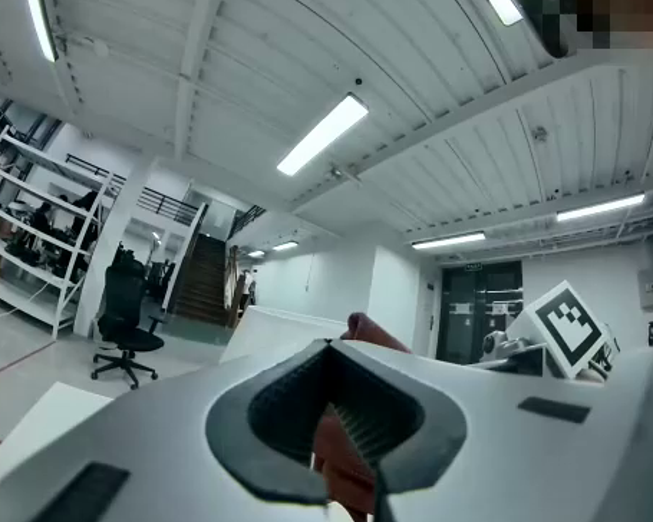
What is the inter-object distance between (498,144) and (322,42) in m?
1.889

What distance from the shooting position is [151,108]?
6.060 feet

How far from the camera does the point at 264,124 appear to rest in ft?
6.424

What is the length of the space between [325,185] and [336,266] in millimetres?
1708

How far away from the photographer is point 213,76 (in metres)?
1.472

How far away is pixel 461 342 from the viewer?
4.171 metres

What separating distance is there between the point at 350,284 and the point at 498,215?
2598mm

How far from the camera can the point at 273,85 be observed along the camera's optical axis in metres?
1.550

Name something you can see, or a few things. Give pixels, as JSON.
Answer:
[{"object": "cloth", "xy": [369, 336]}]

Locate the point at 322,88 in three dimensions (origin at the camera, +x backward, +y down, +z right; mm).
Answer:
(-1530, -1490, -35)

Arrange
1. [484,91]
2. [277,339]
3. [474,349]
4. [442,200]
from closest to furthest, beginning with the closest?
[277,339]
[484,91]
[442,200]
[474,349]

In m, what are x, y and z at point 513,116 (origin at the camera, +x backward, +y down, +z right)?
(-1.296, -1.214, 1.655)

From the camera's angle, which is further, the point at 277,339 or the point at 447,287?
the point at 447,287

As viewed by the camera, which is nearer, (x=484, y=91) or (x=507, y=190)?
(x=484, y=91)

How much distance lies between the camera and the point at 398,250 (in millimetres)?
3879

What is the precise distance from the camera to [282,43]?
115.9cm

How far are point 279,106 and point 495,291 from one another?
500.2 centimetres

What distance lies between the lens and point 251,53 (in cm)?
125.0
